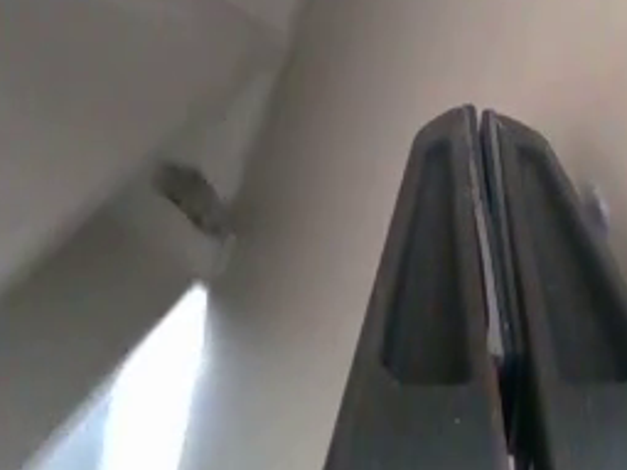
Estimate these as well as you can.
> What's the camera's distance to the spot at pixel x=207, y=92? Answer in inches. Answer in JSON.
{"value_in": 18.2}
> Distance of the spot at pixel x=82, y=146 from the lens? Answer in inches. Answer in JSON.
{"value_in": 16.2}
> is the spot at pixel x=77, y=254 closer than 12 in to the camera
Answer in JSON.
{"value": false}
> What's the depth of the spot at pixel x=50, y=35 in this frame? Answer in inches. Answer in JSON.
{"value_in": 17.9}
